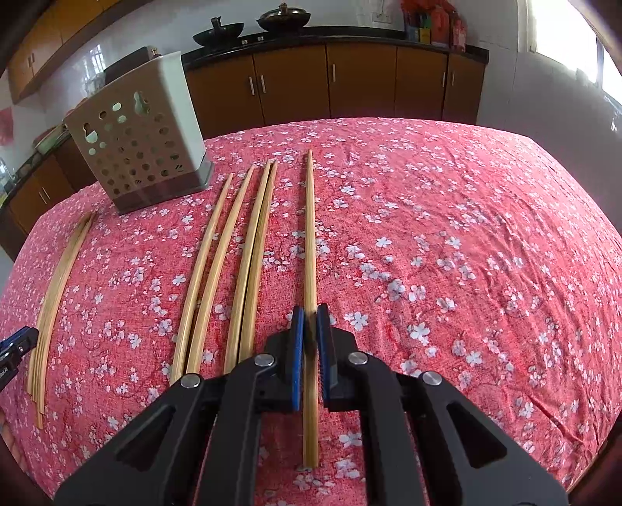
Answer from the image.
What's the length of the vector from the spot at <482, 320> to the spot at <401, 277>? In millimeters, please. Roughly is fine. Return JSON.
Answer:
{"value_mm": 62}
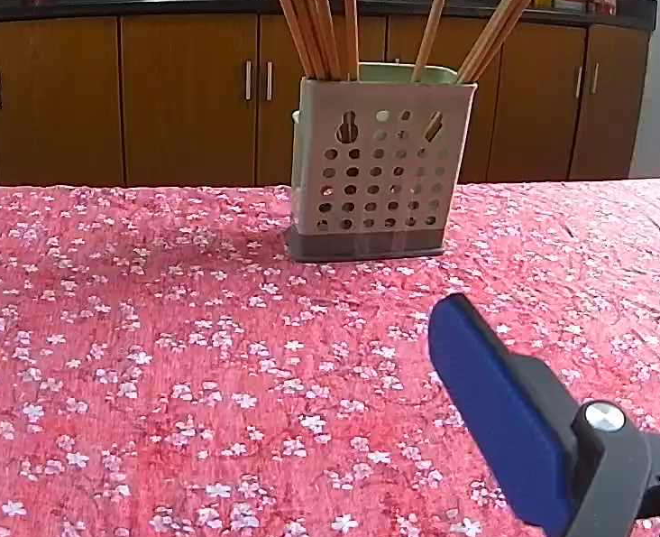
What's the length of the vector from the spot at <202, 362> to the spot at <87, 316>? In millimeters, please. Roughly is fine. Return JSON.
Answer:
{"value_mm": 90}
